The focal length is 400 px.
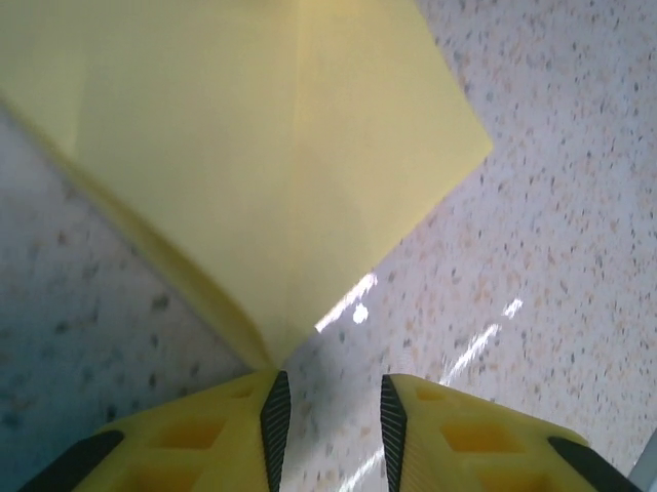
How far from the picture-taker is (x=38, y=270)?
0.231 feet

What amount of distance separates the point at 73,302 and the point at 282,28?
2.86 inches

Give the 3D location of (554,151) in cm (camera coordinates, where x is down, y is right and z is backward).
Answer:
(-3.4, 8.2, -14.3)

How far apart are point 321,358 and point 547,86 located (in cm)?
12.2

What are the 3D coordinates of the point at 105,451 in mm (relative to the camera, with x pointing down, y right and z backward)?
(30, -33, -58)

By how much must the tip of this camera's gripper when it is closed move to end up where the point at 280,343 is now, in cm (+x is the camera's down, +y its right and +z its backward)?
(-1.1, -1.3, -0.1)

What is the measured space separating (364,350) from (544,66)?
116mm

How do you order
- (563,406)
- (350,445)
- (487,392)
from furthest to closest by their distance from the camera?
(563,406), (487,392), (350,445)

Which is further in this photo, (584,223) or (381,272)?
(584,223)

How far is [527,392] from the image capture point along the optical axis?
143mm

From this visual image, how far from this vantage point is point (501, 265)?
0.132 m

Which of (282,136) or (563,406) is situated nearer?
(282,136)

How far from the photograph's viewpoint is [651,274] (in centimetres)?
18.5

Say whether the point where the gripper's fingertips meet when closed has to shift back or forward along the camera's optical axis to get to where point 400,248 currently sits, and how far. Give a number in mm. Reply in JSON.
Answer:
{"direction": "forward", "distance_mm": 18}

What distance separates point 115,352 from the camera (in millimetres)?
77

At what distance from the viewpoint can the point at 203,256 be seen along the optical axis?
0.278 ft

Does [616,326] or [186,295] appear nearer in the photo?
[186,295]

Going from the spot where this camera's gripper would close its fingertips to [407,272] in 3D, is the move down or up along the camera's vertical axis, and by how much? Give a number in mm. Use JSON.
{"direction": "up", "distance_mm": 27}

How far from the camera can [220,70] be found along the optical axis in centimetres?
8.4

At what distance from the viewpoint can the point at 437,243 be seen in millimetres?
117

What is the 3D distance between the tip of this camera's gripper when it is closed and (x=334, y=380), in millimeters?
9

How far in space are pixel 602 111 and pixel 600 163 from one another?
0.021 meters

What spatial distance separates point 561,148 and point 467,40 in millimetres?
57

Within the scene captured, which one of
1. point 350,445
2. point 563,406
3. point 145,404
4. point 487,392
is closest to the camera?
point 145,404

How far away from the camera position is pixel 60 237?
72 mm

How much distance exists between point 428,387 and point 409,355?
0.035 m

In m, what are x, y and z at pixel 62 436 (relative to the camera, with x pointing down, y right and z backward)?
(0.036, -0.050, -0.074)
